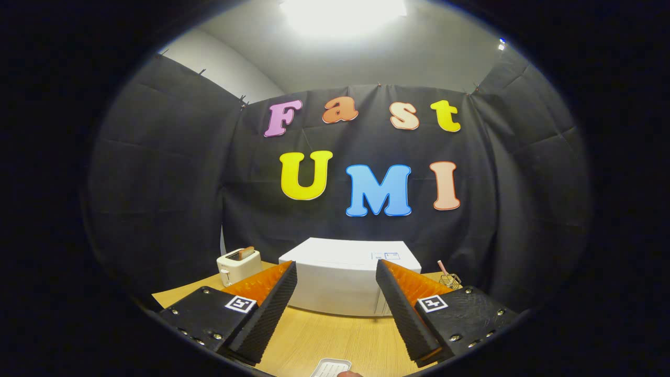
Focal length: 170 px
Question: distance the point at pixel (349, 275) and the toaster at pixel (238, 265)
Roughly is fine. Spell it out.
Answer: four hundred eight millimetres

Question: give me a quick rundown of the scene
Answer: A two-jaw gripper with orange and black fingers is facing a light wooden table. On the table are a big white box-shaped object in the middle, a cream toaster with bread in it on the left, and a small holder with something pink on the right. Black curtains hang behind, with colourful letters spelling Fast UMI.

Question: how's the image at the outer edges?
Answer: Black, with a dark fisheye vignette.

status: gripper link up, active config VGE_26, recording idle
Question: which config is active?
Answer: The active config is VGE_26.

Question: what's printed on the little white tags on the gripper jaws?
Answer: Each tag has a black and white square marker pattern, like a fiducial.

